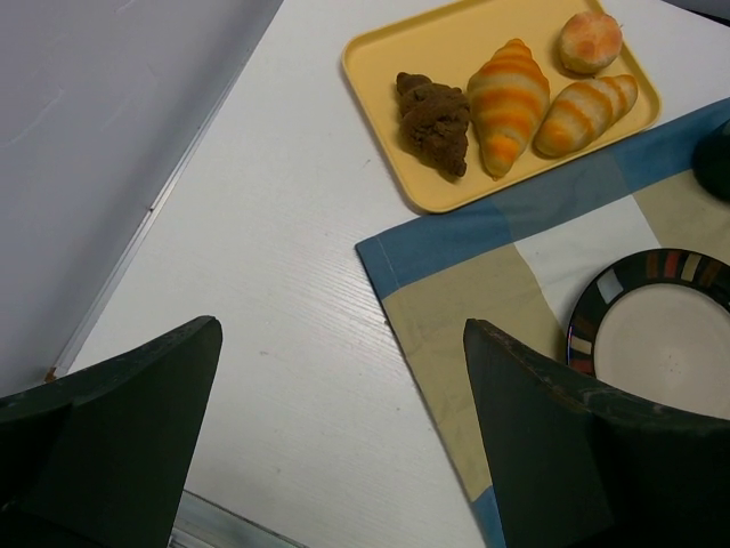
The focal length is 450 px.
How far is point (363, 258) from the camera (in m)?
0.439
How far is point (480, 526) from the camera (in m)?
0.393
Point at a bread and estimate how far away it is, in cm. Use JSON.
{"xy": [508, 91], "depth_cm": 44.2}
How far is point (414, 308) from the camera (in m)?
0.431
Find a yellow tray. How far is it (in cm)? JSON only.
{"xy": [445, 42], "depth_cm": 50.2}
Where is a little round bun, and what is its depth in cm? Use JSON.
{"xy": [591, 39], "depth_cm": 47.1}
